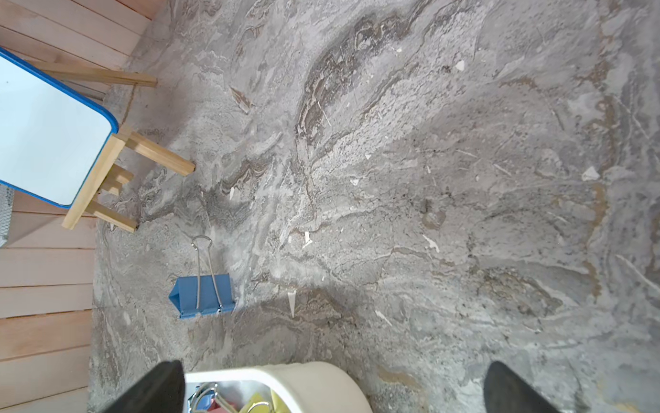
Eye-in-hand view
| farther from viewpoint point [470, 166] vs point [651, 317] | point [470, 166] |
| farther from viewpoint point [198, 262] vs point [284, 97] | point [198, 262] |
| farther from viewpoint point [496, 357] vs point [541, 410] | point [496, 357] |
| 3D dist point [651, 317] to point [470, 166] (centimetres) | 9.4 |
